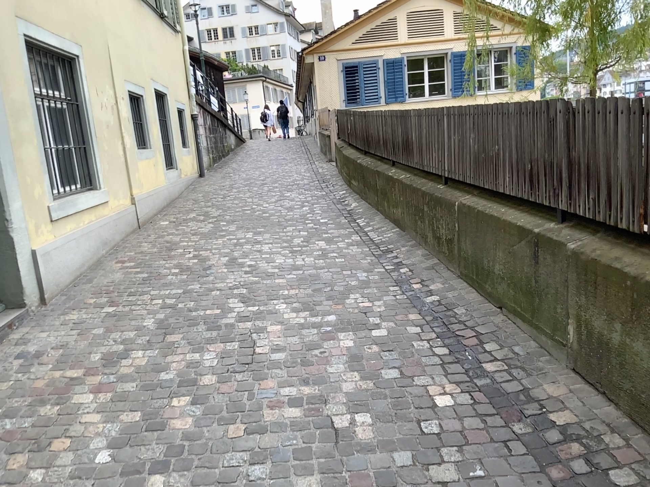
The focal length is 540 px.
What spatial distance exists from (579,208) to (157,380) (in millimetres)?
2398

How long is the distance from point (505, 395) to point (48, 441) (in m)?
2.13

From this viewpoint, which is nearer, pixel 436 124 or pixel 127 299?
pixel 127 299

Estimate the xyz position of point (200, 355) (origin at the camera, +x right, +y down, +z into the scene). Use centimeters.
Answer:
(-71, 67, 323)

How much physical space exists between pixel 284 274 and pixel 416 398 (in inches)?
87.9

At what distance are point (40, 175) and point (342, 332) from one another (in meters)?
3.00

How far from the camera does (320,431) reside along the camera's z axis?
243 centimetres

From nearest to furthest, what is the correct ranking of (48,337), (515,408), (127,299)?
(515,408)
(48,337)
(127,299)

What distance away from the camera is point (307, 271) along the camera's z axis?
4.73 m

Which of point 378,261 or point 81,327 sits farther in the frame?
point 378,261

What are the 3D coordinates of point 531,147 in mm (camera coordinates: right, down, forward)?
(1224, -560, 3129)

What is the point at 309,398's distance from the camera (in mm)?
2703

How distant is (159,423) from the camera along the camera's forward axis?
8.34 feet

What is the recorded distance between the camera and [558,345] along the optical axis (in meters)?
2.90

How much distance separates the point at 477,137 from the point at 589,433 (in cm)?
224

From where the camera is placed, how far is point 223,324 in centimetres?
366

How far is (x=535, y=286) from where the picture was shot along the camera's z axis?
305cm

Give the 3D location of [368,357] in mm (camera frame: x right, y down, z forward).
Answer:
(280, 655, 3102)

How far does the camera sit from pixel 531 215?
318 centimetres

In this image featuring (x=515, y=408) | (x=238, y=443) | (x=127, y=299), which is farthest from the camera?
(x=127, y=299)

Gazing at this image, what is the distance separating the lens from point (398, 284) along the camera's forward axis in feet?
14.0

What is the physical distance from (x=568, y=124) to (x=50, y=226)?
404 centimetres

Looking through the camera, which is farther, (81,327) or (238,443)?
(81,327)
